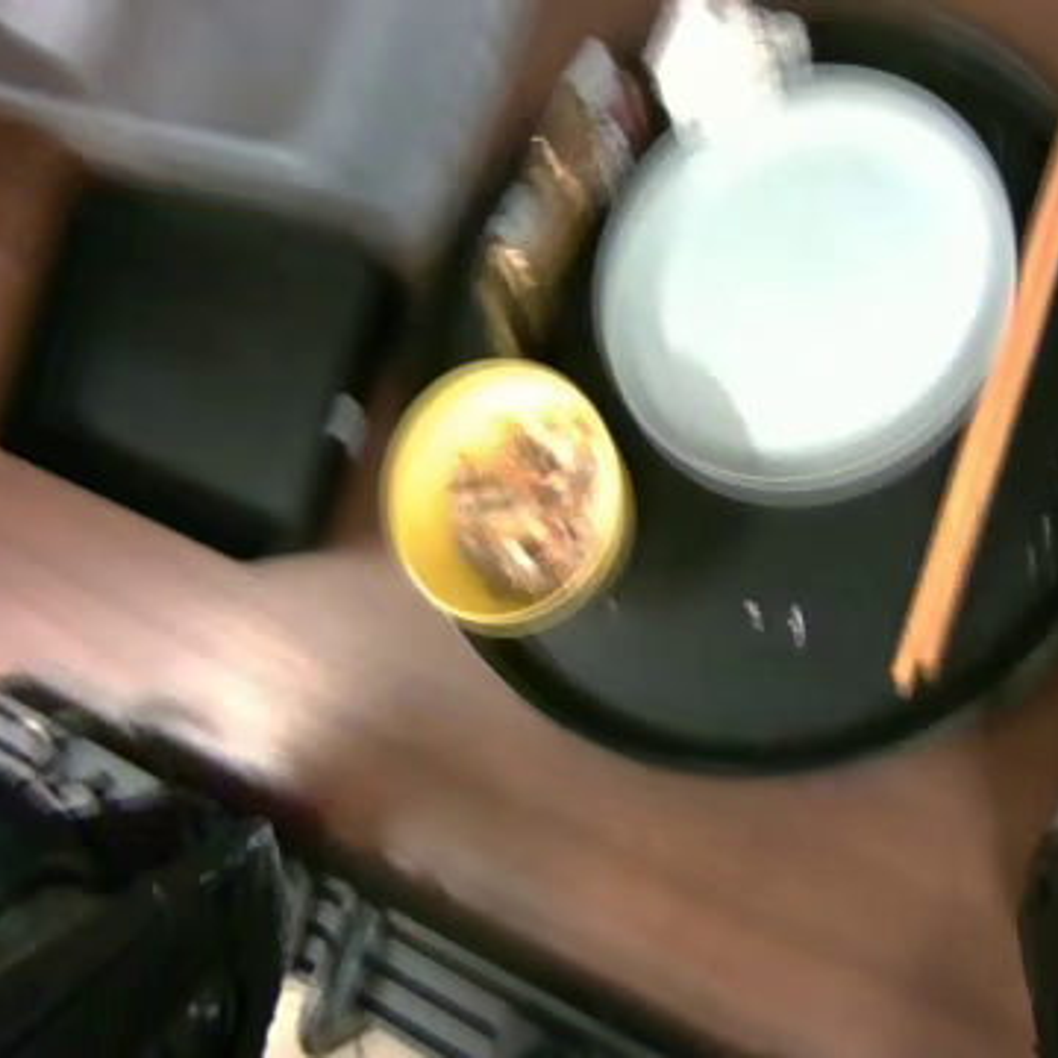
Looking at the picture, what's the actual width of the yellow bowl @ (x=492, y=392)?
0.118 meters.

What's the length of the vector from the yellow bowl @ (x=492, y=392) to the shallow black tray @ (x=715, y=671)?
0.170 meters.

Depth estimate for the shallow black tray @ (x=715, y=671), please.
0.439 meters.

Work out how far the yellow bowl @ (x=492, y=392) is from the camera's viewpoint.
0.459 meters.

